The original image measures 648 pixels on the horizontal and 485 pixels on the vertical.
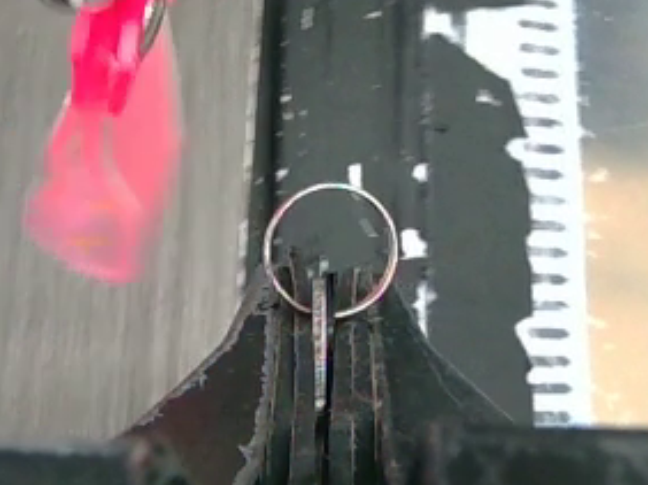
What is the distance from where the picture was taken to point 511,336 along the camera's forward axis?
0.355 meters

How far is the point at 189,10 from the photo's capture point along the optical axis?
356 mm

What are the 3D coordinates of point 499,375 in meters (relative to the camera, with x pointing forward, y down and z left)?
(0.351, 0.051, -0.068)

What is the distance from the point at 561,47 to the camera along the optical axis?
15.07 inches

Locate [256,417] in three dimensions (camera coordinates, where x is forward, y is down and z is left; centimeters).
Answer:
(8.6, 1.6, 0.6)

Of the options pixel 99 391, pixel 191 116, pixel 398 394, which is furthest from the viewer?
pixel 191 116

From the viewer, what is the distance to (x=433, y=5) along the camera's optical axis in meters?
0.374

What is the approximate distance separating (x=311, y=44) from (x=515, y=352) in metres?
0.147

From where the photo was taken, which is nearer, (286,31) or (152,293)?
(152,293)

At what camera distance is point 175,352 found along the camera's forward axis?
1.090 feet

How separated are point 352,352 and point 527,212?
0.274 meters

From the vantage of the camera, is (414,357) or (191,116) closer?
(414,357)

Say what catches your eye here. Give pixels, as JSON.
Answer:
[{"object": "keyring", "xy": [109, 116]}, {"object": "small ring", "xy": [394, 235]}]

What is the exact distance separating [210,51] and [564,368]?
0.187 m

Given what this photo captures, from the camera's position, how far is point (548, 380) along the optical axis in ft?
1.164

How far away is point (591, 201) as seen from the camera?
0.373 metres

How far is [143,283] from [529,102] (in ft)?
0.572

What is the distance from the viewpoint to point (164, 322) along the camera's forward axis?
13.12 inches
